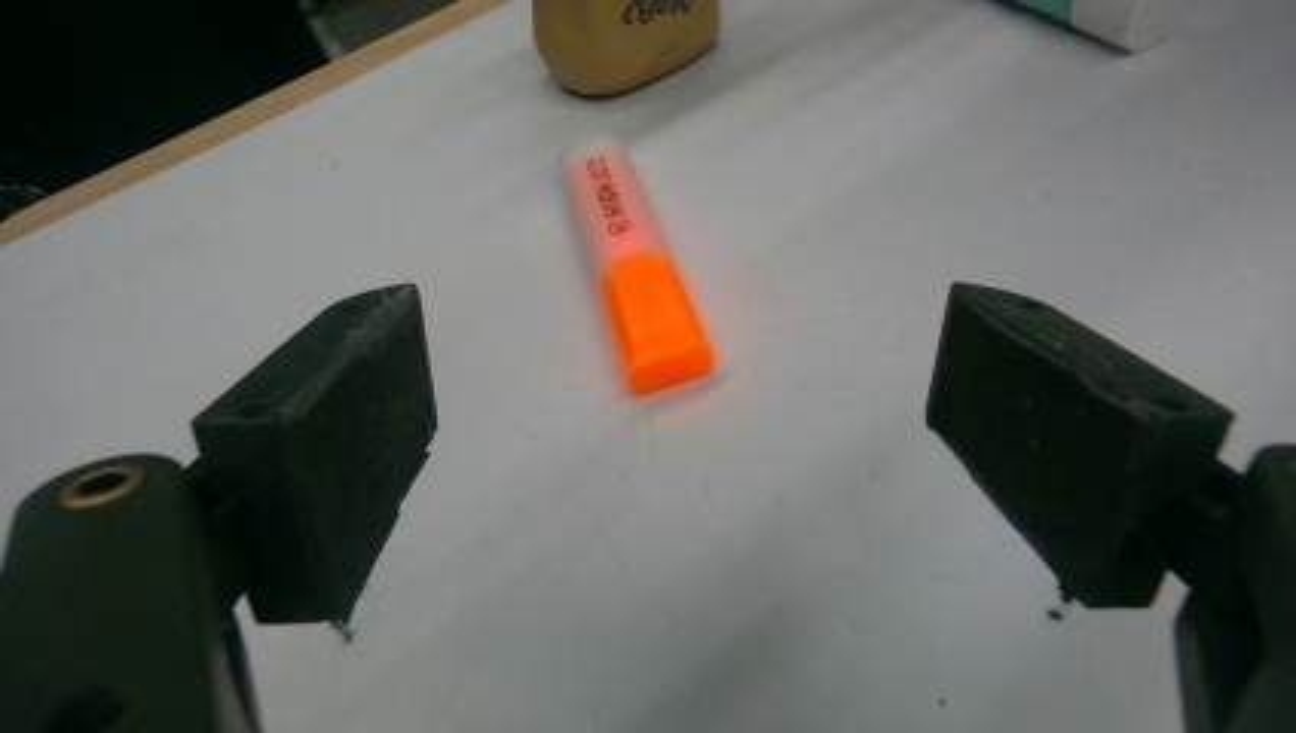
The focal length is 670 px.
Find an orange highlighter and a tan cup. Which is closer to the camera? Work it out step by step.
Orange highlighter: at (667, 355), depth ≈ 17.4 cm
Tan cup: at (612, 44), depth ≈ 27.3 cm
Comparison: 17.4 < 27.3
Closer to the camera: orange highlighter
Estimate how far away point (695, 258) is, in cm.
21.3
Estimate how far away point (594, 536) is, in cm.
15.7
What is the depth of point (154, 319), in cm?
25.0
